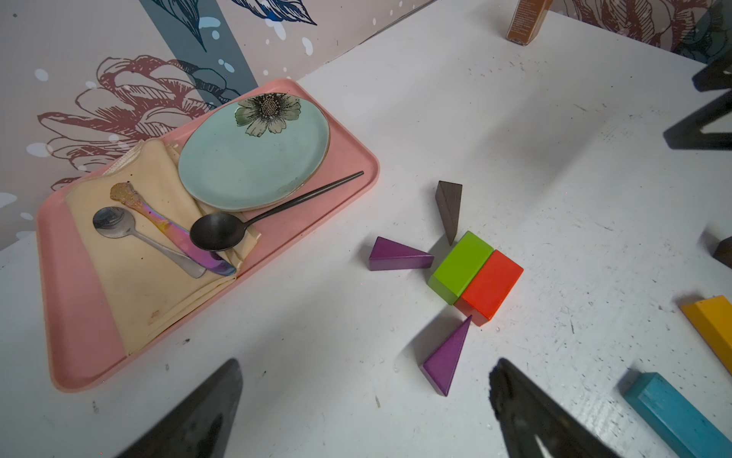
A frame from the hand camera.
Where does the green brick sit laterally compared with the fingertips? Reply in plain English.
To line the gripper up with the green brick, it needs to move 8.5 cm right.
Robot, how far forward along the gripper's pointing direction is the green brick from your fingertips? Reply in plain English.
The approach depth from the fingertips to the green brick is about 13.1 cm.
Is the teal plate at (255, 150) within a radius of 20 cm around the gripper fingertips? Reply YES or NO.
NO.
Looking at this frame, how far are the fingertips from the pink tray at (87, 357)? Reply in plain English.
The pink tray is located 31.5 cm from the end effector's fingertips.
